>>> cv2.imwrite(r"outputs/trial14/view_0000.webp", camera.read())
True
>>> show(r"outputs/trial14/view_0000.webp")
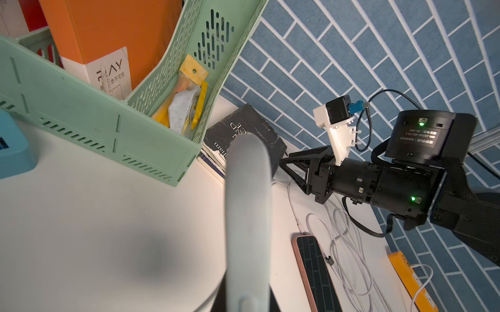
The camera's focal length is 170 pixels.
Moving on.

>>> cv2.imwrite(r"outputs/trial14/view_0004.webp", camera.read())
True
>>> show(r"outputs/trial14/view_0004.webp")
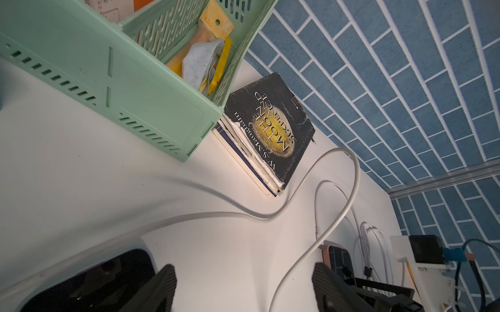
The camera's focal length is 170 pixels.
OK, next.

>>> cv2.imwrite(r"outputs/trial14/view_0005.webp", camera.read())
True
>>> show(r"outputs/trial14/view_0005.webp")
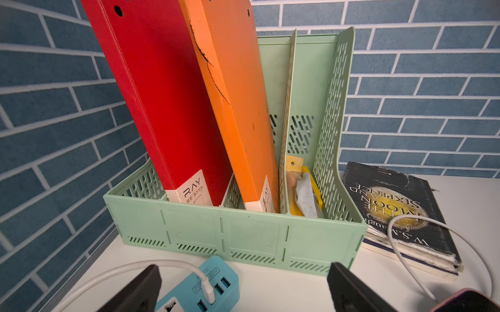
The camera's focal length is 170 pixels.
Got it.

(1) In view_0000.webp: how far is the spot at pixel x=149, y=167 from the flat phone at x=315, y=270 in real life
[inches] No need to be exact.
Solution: 13
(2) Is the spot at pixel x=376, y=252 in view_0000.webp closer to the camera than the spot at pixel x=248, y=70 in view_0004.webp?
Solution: no
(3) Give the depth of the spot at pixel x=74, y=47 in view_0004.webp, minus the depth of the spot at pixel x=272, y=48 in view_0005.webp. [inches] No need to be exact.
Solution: -8
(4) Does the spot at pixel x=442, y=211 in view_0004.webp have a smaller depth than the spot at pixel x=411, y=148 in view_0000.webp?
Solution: no
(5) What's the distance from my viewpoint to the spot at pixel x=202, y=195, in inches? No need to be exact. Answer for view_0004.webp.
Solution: 8
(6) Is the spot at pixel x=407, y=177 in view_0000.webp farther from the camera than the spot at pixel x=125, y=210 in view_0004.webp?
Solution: yes
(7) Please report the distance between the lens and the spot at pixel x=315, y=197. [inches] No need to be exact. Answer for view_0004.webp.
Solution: 13
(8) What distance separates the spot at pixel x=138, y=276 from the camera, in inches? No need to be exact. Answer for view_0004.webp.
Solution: 5
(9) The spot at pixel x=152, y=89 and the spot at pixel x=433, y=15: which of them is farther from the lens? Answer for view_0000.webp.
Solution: spot at pixel x=433, y=15
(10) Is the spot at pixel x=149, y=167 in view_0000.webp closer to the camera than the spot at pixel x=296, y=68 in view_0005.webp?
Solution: yes
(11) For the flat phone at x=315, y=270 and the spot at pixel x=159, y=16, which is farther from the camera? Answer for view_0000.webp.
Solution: flat phone at x=315, y=270
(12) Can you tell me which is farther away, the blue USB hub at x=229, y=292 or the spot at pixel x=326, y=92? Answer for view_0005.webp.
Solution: spot at pixel x=326, y=92
